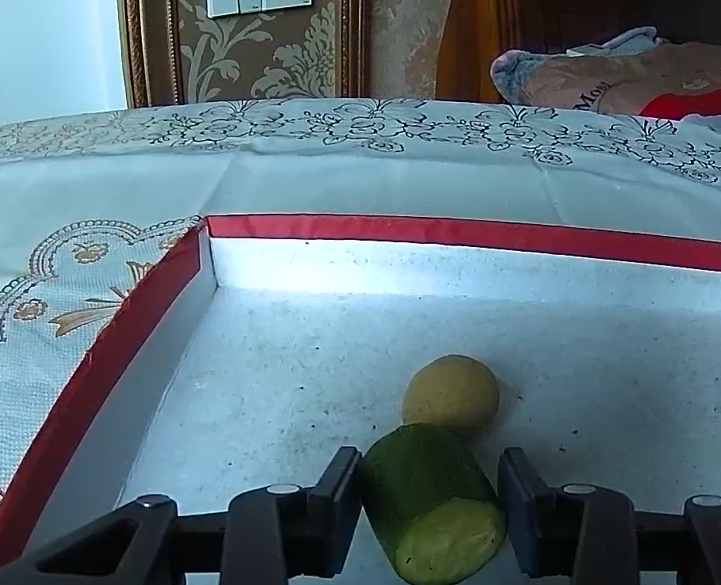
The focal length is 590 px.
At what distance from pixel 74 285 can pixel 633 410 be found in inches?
10.14

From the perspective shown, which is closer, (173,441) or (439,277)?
(173,441)

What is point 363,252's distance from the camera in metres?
0.246

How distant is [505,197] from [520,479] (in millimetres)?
253

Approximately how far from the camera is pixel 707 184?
378 millimetres

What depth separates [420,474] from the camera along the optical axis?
0.129m

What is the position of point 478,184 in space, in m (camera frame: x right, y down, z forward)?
(0.073, -0.067, 0.361)

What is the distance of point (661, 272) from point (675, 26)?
1763 millimetres

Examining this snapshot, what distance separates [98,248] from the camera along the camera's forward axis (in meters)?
0.303

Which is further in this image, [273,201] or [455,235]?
[273,201]

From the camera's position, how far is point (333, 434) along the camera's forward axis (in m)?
0.190

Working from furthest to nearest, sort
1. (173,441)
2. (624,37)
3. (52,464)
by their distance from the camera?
(624,37), (173,441), (52,464)

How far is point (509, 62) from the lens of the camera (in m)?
1.014

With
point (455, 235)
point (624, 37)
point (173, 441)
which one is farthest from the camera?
point (624, 37)

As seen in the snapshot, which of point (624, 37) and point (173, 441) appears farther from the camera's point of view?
point (624, 37)

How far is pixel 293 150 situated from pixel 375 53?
729 millimetres

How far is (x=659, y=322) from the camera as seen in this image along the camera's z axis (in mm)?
233

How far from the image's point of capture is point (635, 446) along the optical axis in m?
0.178

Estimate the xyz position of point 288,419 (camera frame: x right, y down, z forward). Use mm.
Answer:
(-25, 42, 196)

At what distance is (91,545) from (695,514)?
0.321 feet

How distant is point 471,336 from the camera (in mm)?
230

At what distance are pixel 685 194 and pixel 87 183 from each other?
412 millimetres

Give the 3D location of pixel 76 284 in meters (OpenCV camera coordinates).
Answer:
(-0.143, -0.005, 0.274)
